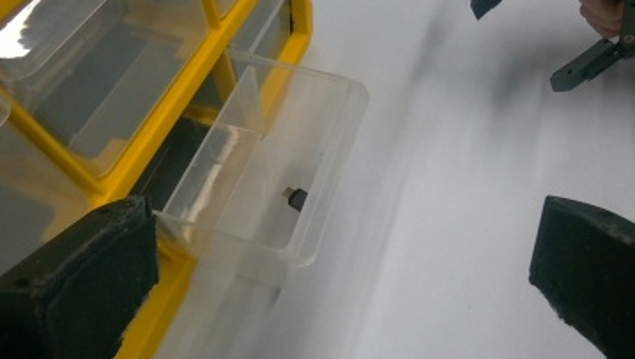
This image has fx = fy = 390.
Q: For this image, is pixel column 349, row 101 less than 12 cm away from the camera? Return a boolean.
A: false
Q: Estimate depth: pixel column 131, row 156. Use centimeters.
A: Close to 19.0 cm.
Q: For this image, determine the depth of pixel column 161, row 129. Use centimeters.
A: About 20.3 cm from the camera.
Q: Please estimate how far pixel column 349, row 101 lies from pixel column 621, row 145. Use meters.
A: 0.267 m or so.
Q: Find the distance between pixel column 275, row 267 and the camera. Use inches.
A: I'd estimate 8.5 in.
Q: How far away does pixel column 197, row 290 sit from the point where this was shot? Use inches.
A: 10.9 in.
